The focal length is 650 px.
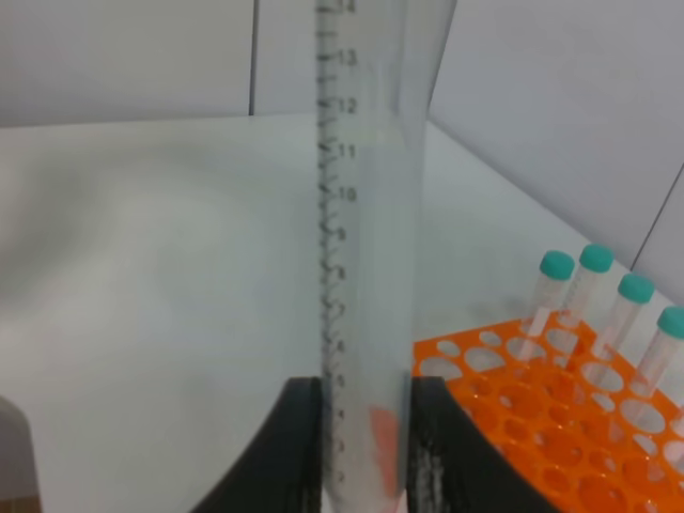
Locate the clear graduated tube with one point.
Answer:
(369, 268)

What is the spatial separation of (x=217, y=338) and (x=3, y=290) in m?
0.167

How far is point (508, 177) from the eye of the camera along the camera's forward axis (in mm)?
862

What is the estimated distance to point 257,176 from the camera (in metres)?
0.717

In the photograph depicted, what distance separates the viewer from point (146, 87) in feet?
2.573

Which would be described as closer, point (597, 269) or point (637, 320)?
point (597, 269)

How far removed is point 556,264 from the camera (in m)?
0.441

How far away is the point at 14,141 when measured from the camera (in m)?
0.689

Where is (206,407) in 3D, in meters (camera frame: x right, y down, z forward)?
(-0.093, 0.101, 0.440)

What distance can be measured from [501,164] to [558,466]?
1.822 ft

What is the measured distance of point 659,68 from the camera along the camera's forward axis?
2.156 ft

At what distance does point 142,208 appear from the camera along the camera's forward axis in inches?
24.61

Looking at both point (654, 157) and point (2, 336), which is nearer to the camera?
point (2, 336)

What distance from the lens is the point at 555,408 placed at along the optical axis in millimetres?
421

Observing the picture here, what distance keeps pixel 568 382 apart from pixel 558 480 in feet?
0.280

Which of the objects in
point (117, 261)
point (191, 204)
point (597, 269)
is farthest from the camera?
point (191, 204)

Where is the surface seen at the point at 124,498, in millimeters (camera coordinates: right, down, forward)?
(-126, 138, 377)

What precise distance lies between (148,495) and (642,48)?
616mm
